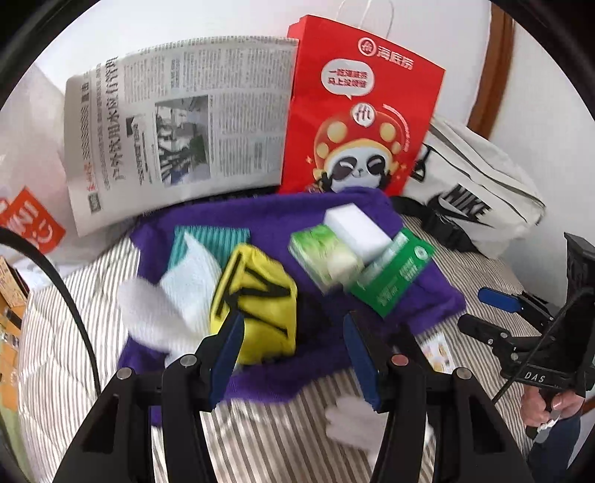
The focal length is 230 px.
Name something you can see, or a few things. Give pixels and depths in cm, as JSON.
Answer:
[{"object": "newspaper", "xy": [179, 126], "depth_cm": 19.8}, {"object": "red paper bag", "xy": [357, 112], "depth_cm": 24.6}, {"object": "white sponge block", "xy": [357, 230], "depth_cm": 27.1}, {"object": "green-and-white tissue pack", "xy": [324, 256], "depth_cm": 24.4}, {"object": "yellow pouch", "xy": [257, 301], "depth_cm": 18.7}, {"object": "flat green packet", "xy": [394, 275], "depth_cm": 25.0}]

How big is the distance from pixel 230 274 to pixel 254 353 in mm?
71

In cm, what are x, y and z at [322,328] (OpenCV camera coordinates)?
(2.8, 6.9, 21.5)

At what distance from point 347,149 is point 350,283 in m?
0.181

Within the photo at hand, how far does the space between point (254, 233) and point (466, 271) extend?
347 millimetres

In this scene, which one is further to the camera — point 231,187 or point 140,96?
point 231,187

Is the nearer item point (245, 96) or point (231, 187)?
point (245, 96)

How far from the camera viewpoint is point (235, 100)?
202mm

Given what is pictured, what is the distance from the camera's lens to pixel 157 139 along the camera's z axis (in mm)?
196

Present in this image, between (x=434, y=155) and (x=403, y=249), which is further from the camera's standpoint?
(x=434, y=155)

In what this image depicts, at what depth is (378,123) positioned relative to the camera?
10.32 inches

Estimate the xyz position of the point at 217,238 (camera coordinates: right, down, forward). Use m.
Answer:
(-0.087, -0.021, 0.251)

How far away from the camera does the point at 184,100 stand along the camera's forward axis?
180mm

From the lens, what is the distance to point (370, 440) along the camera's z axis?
146mm

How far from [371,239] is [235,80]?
9.54 inches

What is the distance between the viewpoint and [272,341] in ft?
0.525

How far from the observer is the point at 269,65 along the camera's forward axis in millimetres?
182

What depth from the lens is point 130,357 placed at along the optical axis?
0.132 m
